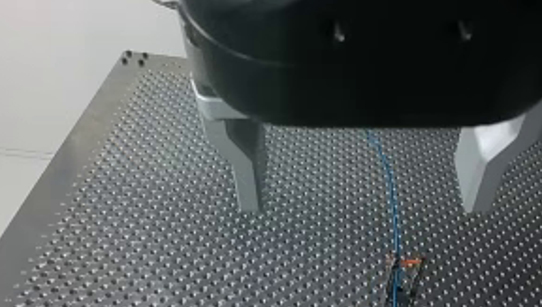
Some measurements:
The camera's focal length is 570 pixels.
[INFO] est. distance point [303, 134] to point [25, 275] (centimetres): 45.8
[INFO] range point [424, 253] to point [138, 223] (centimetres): 37.4
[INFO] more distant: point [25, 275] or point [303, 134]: point [303, 134]
